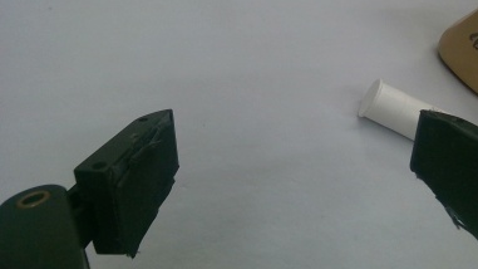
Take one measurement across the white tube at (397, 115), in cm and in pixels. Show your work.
Actual size ≈ 2.2 cm
Endpoints: (391, 128), (407, 96)
Apparent size = sqrt((407 - 391)^2 + (128 - 96)^2) = 36 px
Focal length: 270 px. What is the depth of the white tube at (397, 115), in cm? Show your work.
Distance from the camera = focal length * actual size / apparent size = 270 * 2.2 / 36 = 16.5 cm
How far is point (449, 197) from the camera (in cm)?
7.8
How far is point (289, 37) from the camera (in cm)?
21.7
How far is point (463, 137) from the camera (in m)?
0.074
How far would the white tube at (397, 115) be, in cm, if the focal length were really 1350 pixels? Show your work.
Distance from the camera = focal length * actual size / apparent size = 1350 * 2.2 / 36 = 82.5 cm
